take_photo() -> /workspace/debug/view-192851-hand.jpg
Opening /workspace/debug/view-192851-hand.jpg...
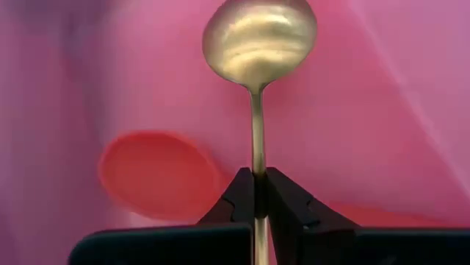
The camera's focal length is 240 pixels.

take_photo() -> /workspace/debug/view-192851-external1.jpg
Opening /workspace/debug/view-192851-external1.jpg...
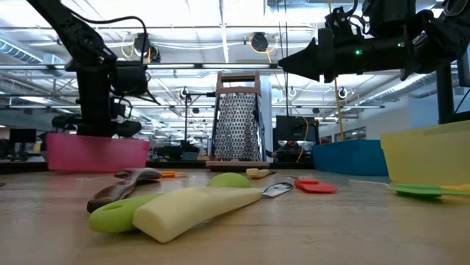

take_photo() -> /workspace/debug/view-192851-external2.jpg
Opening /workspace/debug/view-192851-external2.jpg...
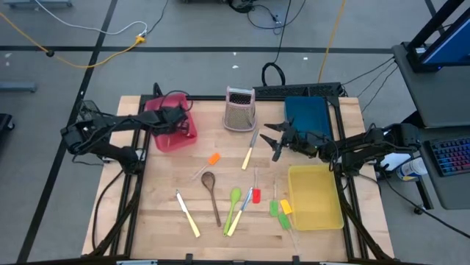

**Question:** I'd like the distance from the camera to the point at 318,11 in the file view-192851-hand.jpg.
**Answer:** 15.0 cm.

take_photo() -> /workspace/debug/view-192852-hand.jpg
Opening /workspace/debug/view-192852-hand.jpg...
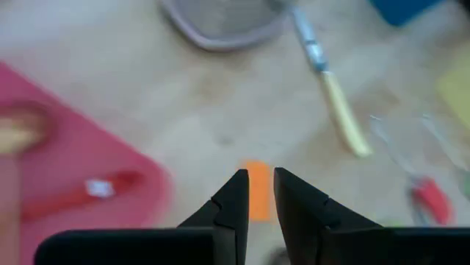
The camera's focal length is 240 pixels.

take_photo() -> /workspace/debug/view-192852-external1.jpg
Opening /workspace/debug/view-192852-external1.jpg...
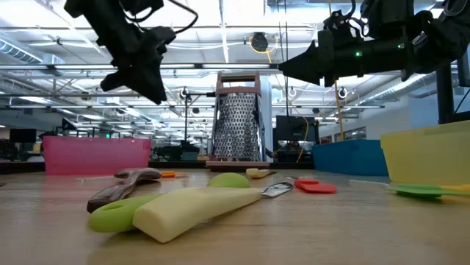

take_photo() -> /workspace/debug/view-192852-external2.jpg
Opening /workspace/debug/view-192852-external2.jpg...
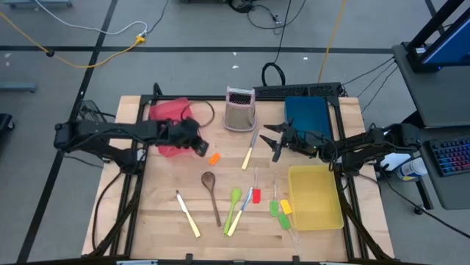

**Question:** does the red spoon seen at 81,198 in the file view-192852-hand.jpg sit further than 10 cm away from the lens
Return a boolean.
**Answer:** True

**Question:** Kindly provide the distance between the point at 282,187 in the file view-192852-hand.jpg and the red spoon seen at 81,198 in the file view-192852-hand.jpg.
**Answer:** 19.5 cm.

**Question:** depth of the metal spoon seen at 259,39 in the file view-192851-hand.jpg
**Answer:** 10.9 cm.

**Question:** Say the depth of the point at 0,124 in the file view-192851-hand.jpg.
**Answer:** 17.2 cm.

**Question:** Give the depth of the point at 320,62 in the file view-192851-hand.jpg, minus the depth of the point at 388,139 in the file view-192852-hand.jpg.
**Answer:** -16.9 cm.

